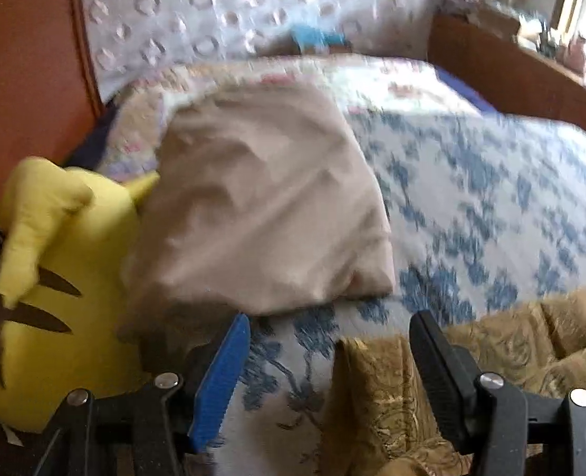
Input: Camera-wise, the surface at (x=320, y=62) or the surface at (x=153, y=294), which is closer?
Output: The surface at (x=153, y=294).
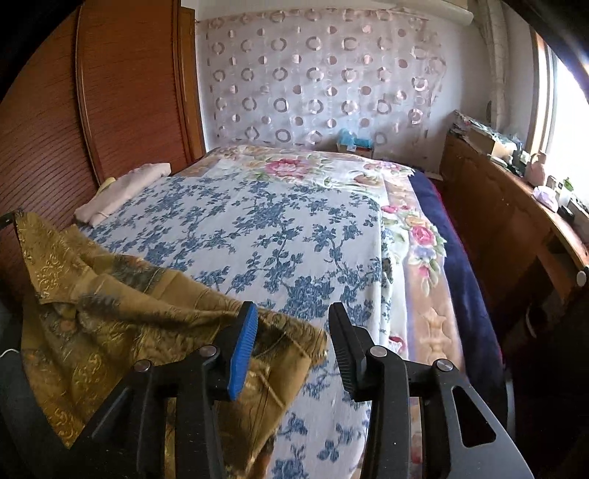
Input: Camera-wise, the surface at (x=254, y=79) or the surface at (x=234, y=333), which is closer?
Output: The surface at (x=234, y=333).
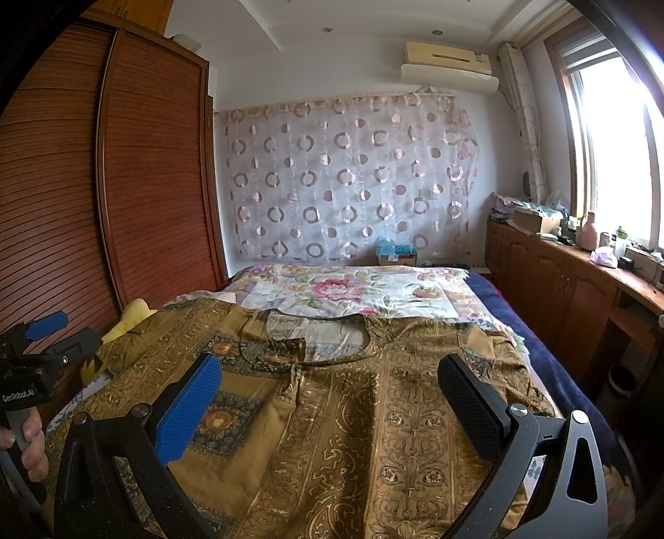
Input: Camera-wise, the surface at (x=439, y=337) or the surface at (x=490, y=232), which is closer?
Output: The surface at (x=439, y=337).
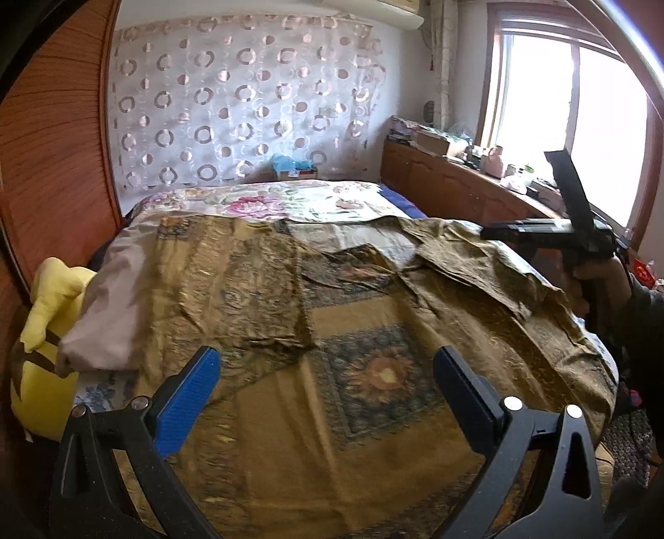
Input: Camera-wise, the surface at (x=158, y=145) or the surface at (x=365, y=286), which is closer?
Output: The surface at (x=365, y=286).
